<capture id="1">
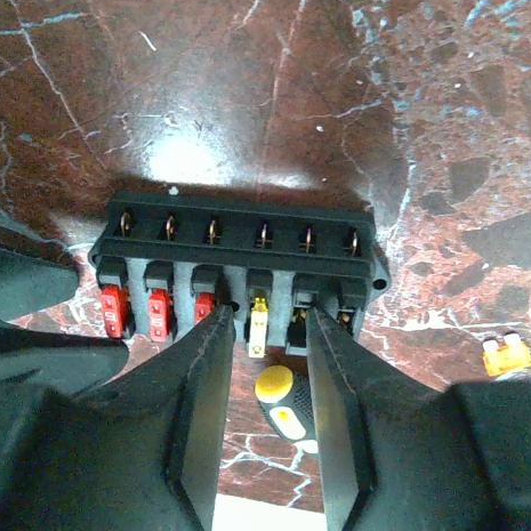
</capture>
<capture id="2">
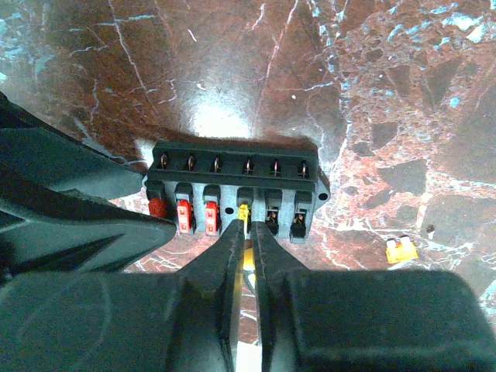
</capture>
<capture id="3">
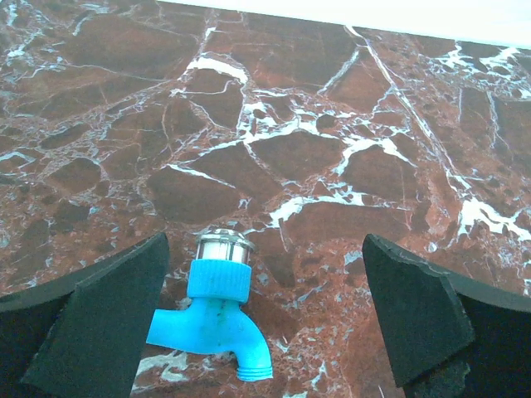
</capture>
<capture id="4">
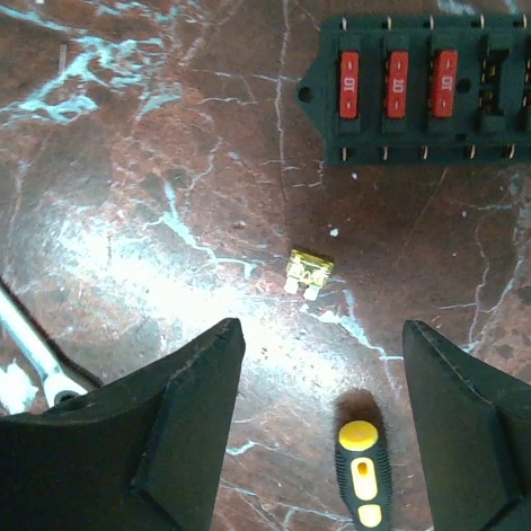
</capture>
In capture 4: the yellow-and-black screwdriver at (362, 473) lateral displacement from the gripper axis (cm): 2 right
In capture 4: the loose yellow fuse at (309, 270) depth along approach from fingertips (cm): 4
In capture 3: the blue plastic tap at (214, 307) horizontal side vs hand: left
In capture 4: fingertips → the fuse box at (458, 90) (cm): 9
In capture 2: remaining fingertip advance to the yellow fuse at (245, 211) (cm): 1
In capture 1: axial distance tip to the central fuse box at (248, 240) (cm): 2
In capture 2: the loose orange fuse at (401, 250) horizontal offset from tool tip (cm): 11 right
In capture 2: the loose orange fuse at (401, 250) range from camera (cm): 20
